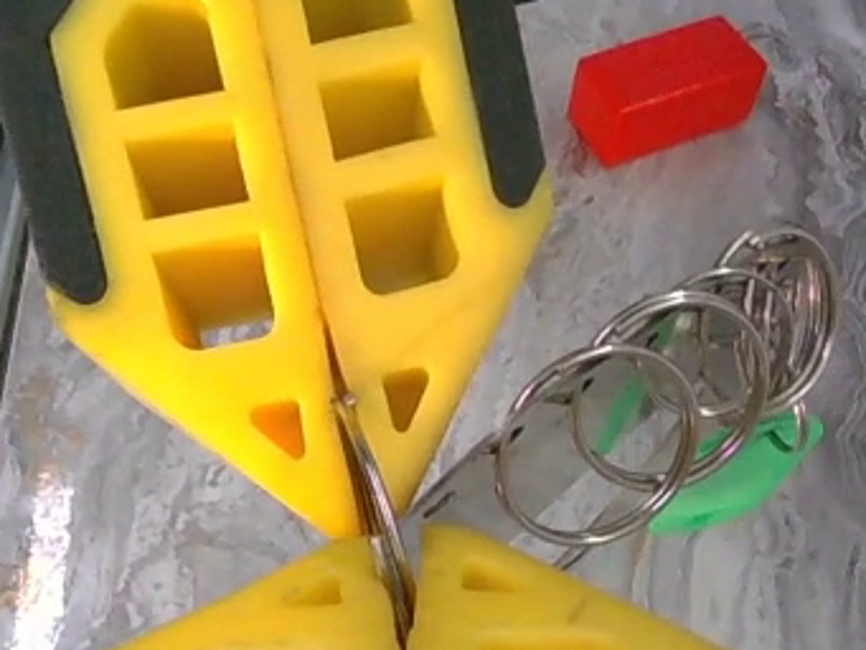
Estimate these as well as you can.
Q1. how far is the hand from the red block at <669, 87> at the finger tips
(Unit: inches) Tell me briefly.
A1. The gap between the jaw tips and the red block at <669, 87> is about 10.6 in.

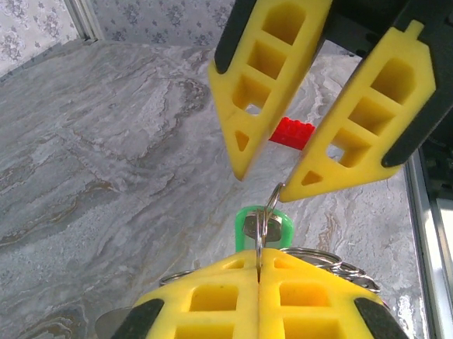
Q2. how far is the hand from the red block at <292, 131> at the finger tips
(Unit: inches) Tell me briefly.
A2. The gap between the jaw tips and the red block at <292, 131> is about 12.2 in.

